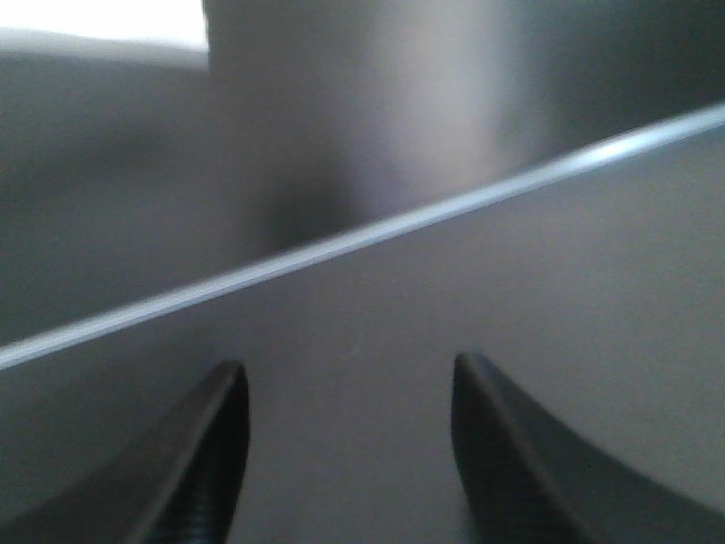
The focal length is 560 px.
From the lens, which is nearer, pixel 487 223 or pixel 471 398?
pixel 471 398

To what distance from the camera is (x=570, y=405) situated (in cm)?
50.6

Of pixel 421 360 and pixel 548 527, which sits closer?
pixel 548 527

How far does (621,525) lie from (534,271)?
22.21 inches

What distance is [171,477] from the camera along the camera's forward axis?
7.4 cm

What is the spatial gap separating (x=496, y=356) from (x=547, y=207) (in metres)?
0.213

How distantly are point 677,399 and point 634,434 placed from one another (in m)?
0.057

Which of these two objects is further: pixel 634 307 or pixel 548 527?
pixel 634 307

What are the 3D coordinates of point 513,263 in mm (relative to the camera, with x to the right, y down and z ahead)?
(181, 17, 612)

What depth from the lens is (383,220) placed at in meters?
0.644

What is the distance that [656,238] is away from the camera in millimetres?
609

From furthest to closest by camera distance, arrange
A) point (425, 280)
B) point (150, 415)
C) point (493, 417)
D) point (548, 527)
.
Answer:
point (425, 280) > point (150, 415) > point (493, 417) > point (548, 527)

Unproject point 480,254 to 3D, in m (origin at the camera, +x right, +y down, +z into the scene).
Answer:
(0.149, 0.007, 0.625)

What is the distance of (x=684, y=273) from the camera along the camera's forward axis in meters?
0.578

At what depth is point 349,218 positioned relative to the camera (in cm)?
62.2

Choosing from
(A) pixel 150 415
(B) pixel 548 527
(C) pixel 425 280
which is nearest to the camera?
(B) pixel 548 527

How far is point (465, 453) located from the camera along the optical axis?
0.362 feet

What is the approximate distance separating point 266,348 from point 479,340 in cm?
21.2

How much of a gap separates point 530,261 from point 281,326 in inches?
10.92

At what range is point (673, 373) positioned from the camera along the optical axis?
516 mm

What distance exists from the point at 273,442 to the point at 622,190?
1.564 ft

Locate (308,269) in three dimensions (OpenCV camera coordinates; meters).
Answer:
(-0.044, 0.024, 0.629)

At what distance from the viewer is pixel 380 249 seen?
0.638 m
